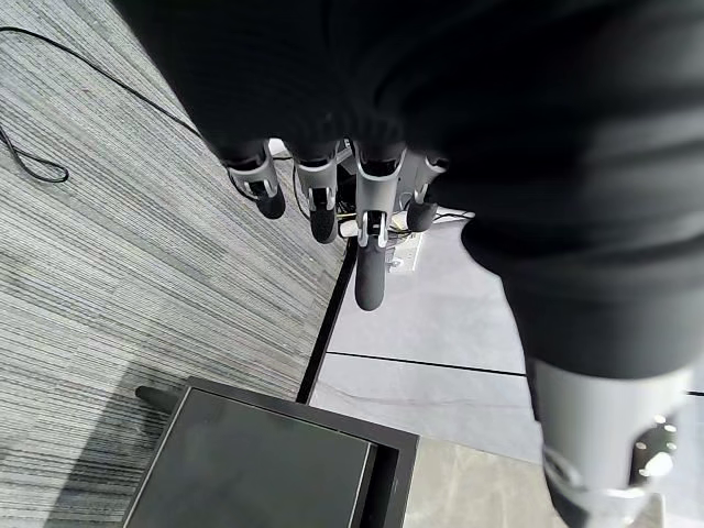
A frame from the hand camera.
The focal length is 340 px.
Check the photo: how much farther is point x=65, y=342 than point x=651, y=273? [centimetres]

That's about 57.1cm.

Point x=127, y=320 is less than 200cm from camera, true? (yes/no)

yes

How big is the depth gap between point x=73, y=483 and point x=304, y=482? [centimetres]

30.4cm, approximately.

